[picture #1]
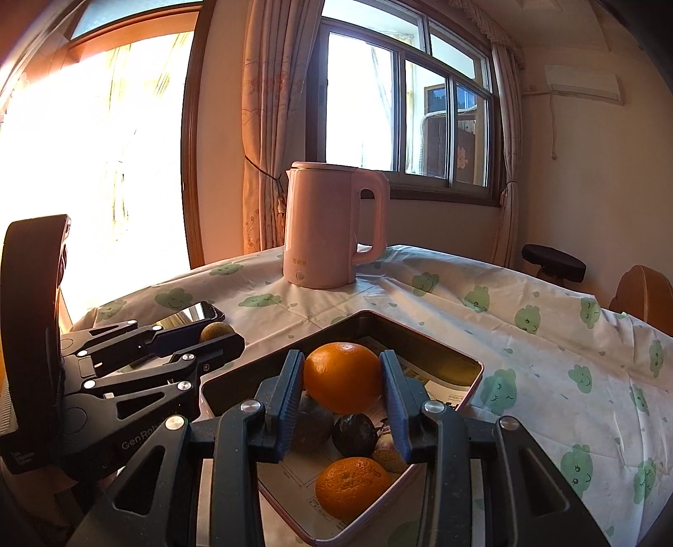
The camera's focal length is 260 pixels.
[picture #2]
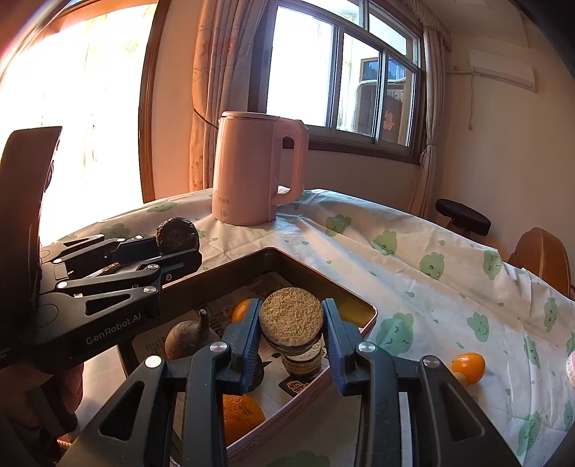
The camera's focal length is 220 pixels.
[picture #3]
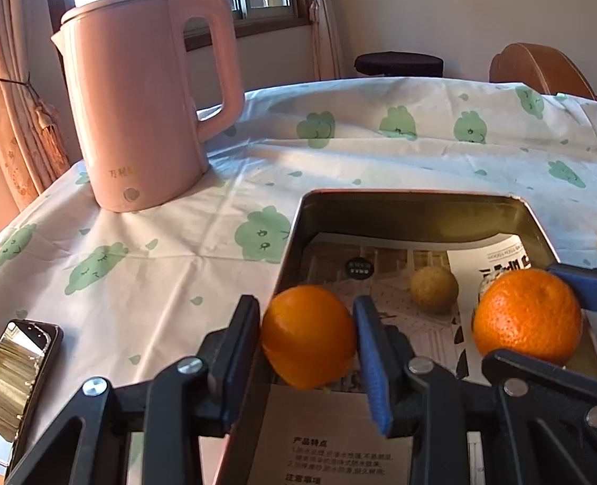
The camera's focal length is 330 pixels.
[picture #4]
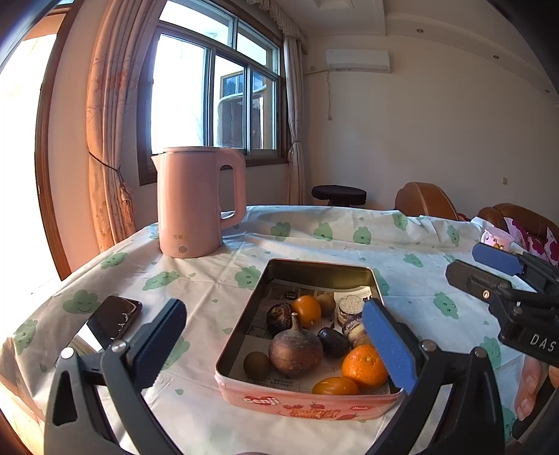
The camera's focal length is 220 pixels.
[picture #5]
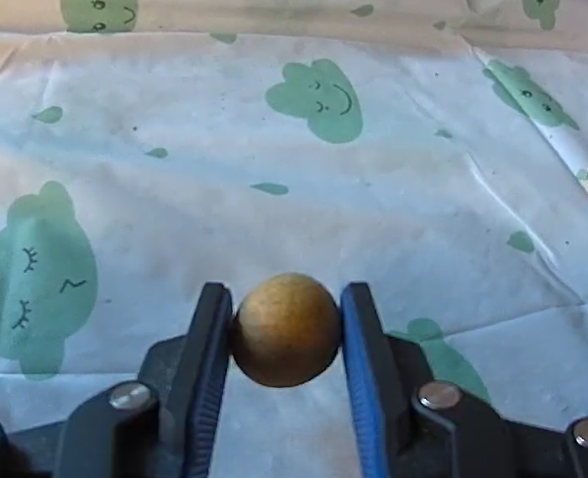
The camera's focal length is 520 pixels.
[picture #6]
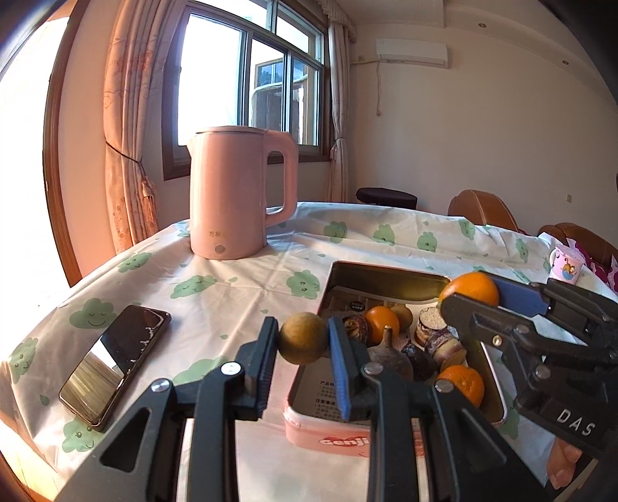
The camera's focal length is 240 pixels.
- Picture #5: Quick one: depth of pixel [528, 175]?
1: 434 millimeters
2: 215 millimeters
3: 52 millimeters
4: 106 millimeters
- 2
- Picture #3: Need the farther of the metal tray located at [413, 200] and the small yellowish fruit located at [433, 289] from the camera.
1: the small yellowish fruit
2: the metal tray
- 2
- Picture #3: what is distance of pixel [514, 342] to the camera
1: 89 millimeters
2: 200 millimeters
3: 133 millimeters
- 1
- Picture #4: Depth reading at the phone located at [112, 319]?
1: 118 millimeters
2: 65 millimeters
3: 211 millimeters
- 3
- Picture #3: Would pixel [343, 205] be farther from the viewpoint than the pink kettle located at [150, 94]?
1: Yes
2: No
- 2
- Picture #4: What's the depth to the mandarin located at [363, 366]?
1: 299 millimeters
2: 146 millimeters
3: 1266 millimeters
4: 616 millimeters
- 2
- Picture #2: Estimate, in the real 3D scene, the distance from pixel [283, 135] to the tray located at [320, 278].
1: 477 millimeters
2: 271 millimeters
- 2
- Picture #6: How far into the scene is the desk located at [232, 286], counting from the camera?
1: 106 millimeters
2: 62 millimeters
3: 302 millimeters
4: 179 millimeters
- 3
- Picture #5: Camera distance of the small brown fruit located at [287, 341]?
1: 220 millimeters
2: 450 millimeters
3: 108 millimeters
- 3
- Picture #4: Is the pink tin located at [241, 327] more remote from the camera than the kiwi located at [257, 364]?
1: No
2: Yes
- 2
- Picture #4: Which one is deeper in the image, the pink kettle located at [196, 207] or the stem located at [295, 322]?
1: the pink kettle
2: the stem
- 1
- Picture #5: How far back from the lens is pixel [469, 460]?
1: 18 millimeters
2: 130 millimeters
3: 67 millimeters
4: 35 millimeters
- 3
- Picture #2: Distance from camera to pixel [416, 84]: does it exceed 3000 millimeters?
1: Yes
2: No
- 2
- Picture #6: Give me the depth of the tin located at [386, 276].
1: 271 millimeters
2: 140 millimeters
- 1
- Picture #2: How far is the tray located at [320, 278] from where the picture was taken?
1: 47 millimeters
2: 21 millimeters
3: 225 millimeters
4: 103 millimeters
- 3
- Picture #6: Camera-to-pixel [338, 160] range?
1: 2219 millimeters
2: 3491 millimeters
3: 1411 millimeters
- 1
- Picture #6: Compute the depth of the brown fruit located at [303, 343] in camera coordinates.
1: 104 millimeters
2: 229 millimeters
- 1
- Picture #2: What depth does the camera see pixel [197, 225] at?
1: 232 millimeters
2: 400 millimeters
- 2
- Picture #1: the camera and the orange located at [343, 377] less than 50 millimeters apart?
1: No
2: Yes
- 1
